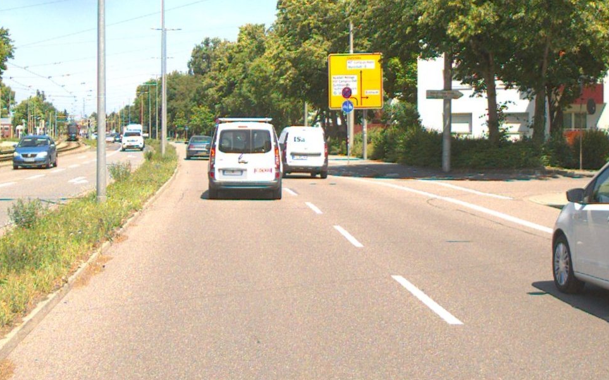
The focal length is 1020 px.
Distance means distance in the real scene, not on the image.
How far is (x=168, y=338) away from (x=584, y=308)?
12.7 feet

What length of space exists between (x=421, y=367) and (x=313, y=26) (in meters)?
70.1

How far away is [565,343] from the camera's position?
7820mm

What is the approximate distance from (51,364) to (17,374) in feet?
0.99

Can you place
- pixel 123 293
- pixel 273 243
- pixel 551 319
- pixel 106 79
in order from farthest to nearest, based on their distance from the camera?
pixel 106 79
pixel 273 243
pixel 123 293
pixel 551 319

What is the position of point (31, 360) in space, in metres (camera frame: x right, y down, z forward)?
(-1.87, 1.11, 6.96)

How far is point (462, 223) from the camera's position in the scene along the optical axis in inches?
716

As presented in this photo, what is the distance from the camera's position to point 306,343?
7.61 metres

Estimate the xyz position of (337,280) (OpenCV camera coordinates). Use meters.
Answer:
(0.35, 0.92, 11.00)

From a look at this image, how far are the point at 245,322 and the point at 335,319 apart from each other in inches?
30.2

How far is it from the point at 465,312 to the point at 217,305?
217 centimetres

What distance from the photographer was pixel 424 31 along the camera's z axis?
3824cm

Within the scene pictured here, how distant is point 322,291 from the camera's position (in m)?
10.2

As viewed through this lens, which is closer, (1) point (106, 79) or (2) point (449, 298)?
(2) point (449, 298)

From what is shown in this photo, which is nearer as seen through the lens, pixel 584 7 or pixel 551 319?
pixel 551 319

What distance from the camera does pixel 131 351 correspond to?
717 centimetres

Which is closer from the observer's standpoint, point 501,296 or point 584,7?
point 501,296

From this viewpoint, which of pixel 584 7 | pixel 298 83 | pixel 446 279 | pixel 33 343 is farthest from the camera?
pixel 298 83

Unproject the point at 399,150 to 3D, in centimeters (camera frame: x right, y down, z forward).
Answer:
(472, -190, 5142)

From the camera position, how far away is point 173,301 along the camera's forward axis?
9.39 meters

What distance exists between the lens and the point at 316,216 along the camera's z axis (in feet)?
62.8

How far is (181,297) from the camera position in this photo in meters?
9.61

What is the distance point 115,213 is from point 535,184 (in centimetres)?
1854
